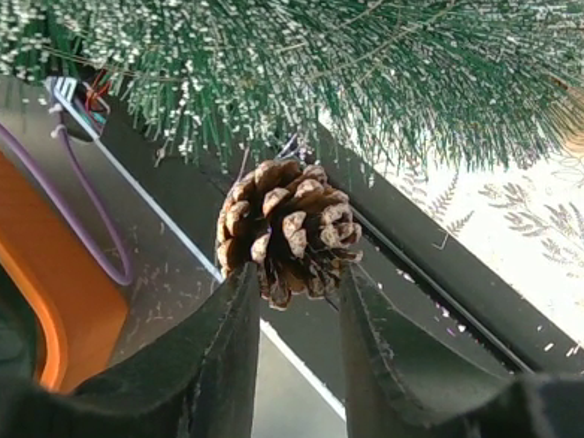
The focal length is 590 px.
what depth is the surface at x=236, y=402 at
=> Roughly 0.099 meters from the viewpoint.
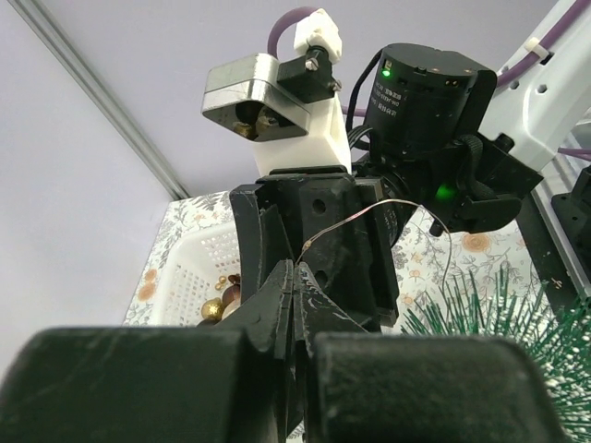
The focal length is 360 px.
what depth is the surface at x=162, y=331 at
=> Roughly 0.035 meters from the viewpoint.
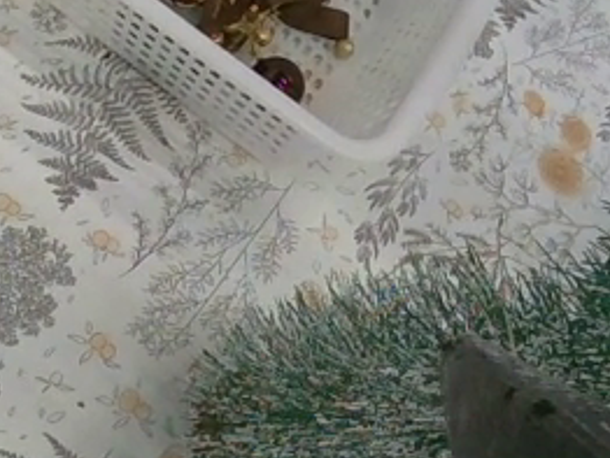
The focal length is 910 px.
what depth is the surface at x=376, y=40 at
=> Roughly 0.640 meters from the viewpoint.
